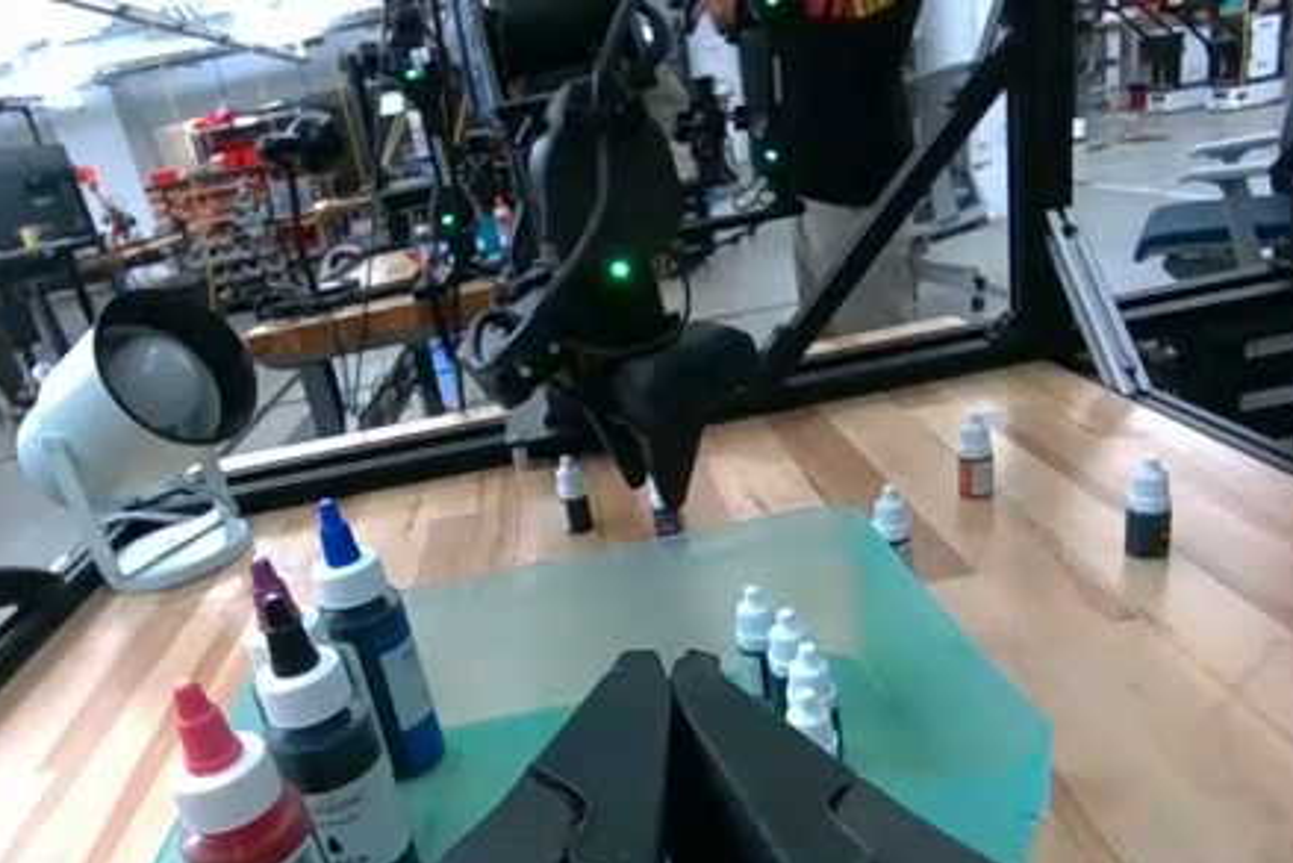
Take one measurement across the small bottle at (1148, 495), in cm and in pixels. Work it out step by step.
Real size ≈ 4.8 cm
Edge pixels: (1148, 458), (1148, 558)
Apparent size = 558 - 458 = 100 px
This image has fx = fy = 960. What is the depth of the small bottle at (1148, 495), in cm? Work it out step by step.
Distance from the camera = focal length * real size / apparent size = 960 * 4.8 / 100 = 46.1 cm
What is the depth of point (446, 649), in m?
0.43
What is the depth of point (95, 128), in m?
4.06
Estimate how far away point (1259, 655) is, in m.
0.38
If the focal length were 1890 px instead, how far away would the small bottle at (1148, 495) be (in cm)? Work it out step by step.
Distance from the camera = focal length * real size / apparent size = 1890 * 4.8 / 100 = 90.7 cm
